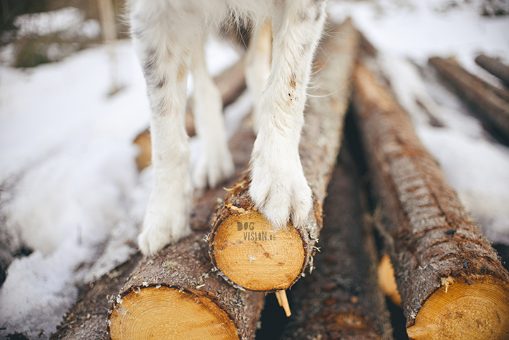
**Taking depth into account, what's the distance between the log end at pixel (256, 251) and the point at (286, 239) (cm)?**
3.8 cm.

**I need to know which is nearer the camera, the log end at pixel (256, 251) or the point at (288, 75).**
The log end at pixel (256, 251).

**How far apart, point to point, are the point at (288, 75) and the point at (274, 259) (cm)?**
24.1 cm.

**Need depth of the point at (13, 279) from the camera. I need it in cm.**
49.0 cm.

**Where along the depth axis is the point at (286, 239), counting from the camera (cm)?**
34.7 cm.

